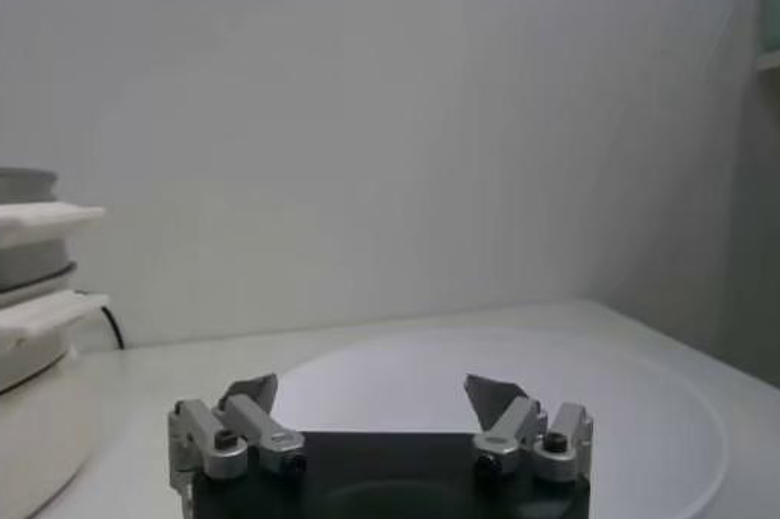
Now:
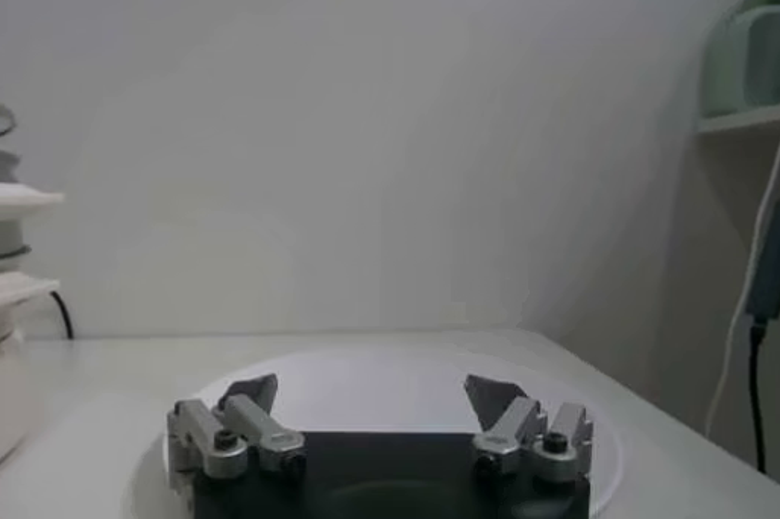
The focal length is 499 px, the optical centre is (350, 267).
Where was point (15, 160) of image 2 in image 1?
[53, 177]
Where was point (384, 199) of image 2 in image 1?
[422, 179]
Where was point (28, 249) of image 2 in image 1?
[74, 265]
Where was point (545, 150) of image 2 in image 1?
[589, 110]
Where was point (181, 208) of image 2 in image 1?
[217, 209]
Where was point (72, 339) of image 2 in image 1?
[123, 349]
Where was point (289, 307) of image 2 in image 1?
[334, 298]
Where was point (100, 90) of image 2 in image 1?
[126, 98]
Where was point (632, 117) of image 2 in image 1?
[681, 63]
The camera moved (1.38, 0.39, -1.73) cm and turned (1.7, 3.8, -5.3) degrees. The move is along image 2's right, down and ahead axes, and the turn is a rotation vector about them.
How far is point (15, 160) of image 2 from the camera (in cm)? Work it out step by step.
Match in image 1: (53, 177)
Lens distortion: small
With the camera's turn undone = (53, 177) rotated by (-1.7, -3.8, 5.3) degrees = (18, 159)
Disparity in x = 18 - 15 = 3 px, too small to triangulate
Estimated depth ~ 36.8 cm
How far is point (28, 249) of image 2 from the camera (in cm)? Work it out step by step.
Match in image 1: (74, 265)
Lens distortion: small
With the camera's turn undone = (74, 265) rotated by (-1.7, -3.8, 5.3) degrees = (30, 252)
Disparity in y = 252 - 249 = 3 px, too small to triangulate
Estimated depth ~ 39.1 cm
